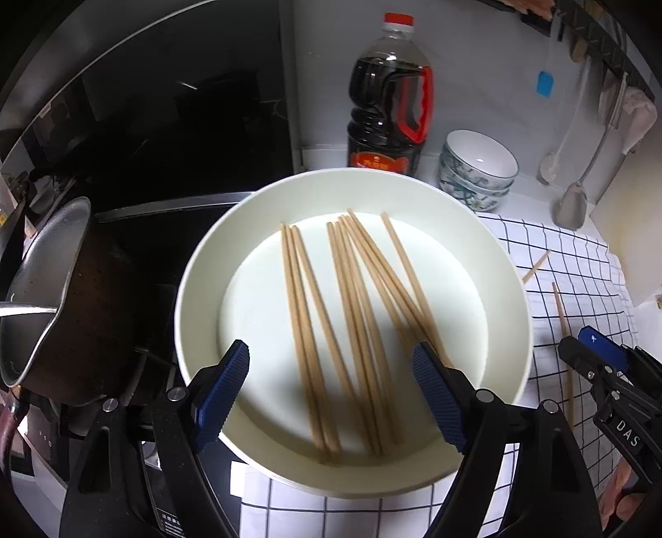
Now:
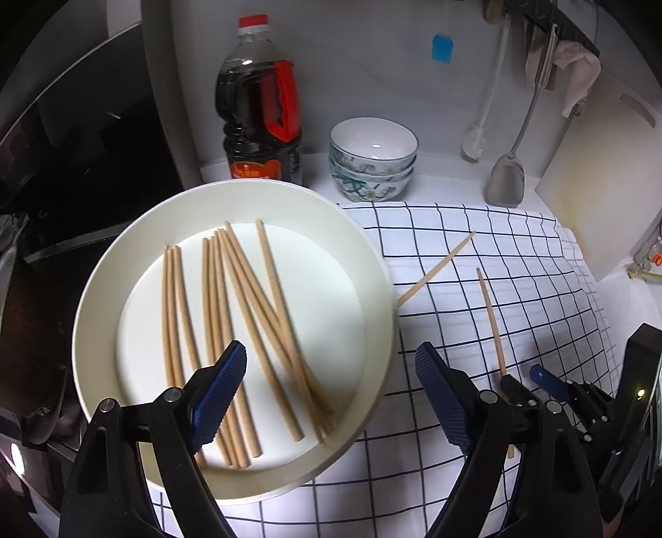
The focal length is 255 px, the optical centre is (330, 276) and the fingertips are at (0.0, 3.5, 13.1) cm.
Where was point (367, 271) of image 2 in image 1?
[498, 275]
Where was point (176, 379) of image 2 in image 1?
[306, 349]
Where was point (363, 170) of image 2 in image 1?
[477, 182]
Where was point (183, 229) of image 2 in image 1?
[302, 210]
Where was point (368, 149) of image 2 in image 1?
[474, 161]
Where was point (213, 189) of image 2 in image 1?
[343, 174]
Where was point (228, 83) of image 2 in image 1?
[373, 74]
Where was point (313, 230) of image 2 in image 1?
[440, 231]
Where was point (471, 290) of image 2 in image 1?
[549, 301]
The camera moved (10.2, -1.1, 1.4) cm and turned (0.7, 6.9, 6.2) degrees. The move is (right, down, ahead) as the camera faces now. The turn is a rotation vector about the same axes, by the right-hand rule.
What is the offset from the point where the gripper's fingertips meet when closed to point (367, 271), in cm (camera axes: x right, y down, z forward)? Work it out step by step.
In image 1: (498, 275)
Lens distortion: too large to triangulate
Depth by eye ≈ 21.1 cm
Right of the camera = (x - centre x) × depth / focal length = (367 - 330) × 21.1 / 255 = 3.1 cm
Down from the camera = (y - centre y) × depth / focal length = (271 - 276) × 21.1 / 255 = -0.4 cm
From the fingertips = (right, down, depth) - fingertips = (3.1, -0.4, 21.1) - (0.0, 3.5, 13.1) = (3.1, -3.9, 8.0) cm
Would the fingertips close on that exact spot? no
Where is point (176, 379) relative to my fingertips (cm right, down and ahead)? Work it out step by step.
In image 1: (306, 349)
Lens distortion: too large to triangulate
Depth by eye ≈ 18.0 cm
Right of the camera ≈ -13.6 cm
Down from the camera ≈ 9.0 cm
From the fingertips = (right, down, depth) - fingertips = (-13.6, 9.0, 18.0) - (0.0, 3.5, 13.1) = (-13.6, 5.5, 4.9) cm
Would the fingertips close on that exact spot? no
